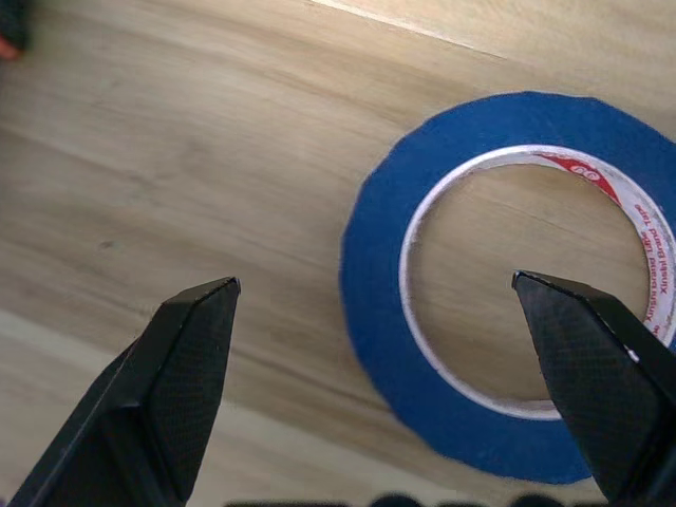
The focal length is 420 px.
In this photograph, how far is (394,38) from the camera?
0.141 m

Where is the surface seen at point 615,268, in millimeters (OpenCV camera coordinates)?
(89, 5, 130)

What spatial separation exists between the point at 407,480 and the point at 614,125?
0.130 metres

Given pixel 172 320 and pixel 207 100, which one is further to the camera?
pixel 207 100

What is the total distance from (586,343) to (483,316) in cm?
5.5

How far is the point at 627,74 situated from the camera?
13.3 cm

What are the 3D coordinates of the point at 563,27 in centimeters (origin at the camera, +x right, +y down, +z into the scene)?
(7.6, -7.5, 13.7)

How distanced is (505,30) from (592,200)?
6.4cm

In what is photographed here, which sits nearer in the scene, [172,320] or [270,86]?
[172,320]

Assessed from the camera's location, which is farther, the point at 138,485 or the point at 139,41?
the point at 139,41

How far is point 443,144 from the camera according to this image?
0.133 m

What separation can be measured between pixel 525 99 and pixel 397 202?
5.2 cm

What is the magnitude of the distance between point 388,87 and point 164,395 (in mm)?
117

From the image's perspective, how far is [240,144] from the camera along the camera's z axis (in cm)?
14.2

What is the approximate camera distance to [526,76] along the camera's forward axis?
13.6 cm

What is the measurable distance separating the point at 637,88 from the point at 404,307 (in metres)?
0.103

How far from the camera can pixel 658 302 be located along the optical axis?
12.8cm

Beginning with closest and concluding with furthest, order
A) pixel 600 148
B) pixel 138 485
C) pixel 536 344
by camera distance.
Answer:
1. pixel 138 485
2. pixel 536 344
3. pixel 600 148

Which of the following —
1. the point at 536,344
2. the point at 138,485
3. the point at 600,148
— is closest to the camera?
the point at 138,485

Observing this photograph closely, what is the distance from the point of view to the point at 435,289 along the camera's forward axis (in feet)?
0.432

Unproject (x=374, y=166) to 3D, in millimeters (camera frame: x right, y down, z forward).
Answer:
(13, -29, 137)

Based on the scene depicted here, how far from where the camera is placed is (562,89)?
0.442 ft

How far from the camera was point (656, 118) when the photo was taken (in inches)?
5.10
